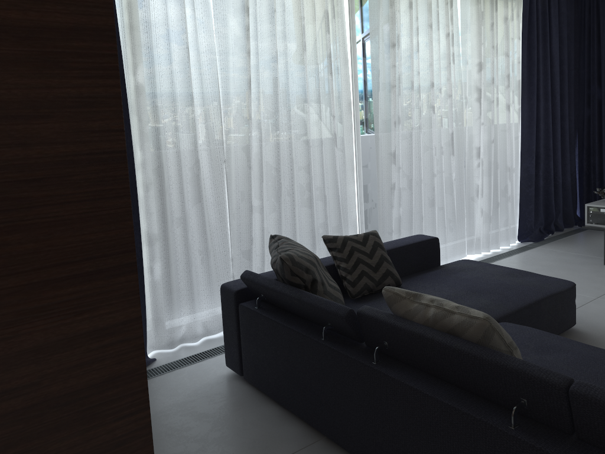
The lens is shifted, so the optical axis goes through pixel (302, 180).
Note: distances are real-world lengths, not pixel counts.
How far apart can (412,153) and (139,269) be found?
234 centimetres

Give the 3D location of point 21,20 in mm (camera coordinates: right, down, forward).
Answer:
(-605, -344, 1124)

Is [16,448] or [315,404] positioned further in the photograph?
[315,404]

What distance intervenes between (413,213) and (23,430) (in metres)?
3.52

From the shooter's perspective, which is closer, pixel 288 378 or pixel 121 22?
pixel 288 378

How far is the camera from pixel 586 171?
5.89 m

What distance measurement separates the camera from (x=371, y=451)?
1942mm

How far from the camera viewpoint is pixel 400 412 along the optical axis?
1.79 metres

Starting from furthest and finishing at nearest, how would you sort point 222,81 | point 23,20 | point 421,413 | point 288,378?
point 222,81
point 288,378
point 421,413
point 23,20

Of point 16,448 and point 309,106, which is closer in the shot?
point 16,448

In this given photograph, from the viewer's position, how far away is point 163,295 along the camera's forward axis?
3151 mm

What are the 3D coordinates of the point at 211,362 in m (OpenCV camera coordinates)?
(-0.52, 1.05, 3.00)

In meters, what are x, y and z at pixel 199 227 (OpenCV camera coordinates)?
(-0.64, 0.30, 3.24)

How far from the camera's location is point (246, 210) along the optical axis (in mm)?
3434

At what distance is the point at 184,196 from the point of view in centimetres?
318

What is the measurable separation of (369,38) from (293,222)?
5.54 ft

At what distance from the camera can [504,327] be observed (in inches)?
99.3

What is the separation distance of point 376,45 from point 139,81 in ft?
6.11

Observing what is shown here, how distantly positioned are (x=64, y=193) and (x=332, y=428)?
1508mm

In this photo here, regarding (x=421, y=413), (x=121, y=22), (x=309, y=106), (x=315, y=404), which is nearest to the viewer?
(x=421, y=413)

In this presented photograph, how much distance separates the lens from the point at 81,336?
4.04ft

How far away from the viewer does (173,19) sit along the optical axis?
123 inches

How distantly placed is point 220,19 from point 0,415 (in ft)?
8.62
